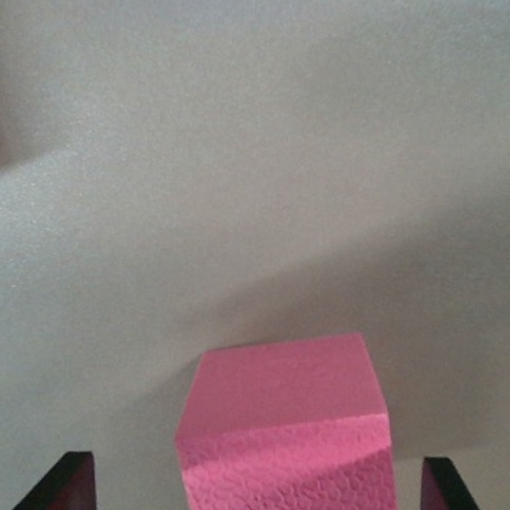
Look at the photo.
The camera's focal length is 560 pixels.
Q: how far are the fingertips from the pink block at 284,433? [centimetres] Roughly 2.3 cm
